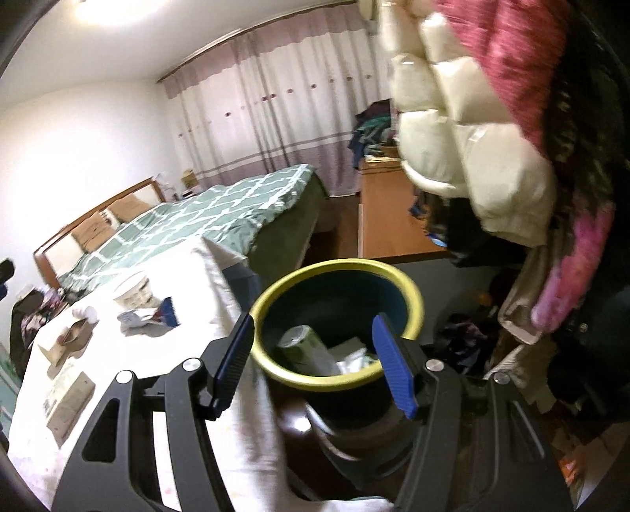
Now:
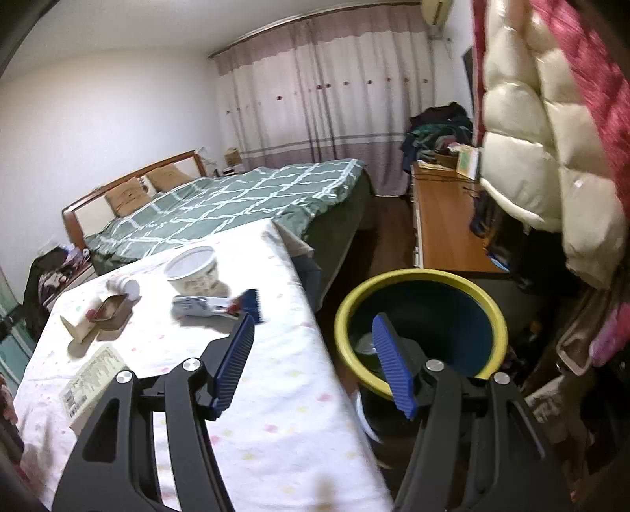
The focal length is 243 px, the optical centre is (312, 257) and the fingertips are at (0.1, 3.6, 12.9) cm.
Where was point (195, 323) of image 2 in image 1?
[135, 332]
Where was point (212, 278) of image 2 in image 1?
[146, 293]
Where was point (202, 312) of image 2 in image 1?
[138, 322]
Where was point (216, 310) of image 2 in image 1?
[144, 318]
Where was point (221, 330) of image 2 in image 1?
[152, 335]
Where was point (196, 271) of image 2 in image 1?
[130, 289]
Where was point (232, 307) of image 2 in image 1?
[155, 314]
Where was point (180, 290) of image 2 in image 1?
[123, 307]
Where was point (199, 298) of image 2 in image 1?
[133, 311]
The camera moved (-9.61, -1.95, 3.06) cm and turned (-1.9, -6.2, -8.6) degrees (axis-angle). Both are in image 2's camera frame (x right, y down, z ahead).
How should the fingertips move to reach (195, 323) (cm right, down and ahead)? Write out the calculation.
In image 1: (135, 332)
Lens distortion: too large to triangulate
Depth by eye: about 27.3 cm
Right of the camera: about -14.8 cm
Down from the camera: about 8.3 cm
Offset = (right, down, depth) - fingertips = (-14.8, 8.3, 27.3) - (0.1, 3.6, 12.9) = (-14.9, 4.7, 14.4) cm
Would the fingertips close on that exact spot? no
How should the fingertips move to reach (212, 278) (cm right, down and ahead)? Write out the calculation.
In image 1: (146, 293)
Lens distortion: too large to triangulate
Depth by eye: about 31.2 cm
Right of the camera: about -13.8 cm
Down from the camera: about 2.9 cm
Offset = (right, down, depth) - fingertips = (-13.8, 2.9, 31.2) - (0.1, 3.6, 12.9) = (-13.9, -0.7, 18.3) cm
Would the fingertips close on that exact spot? no
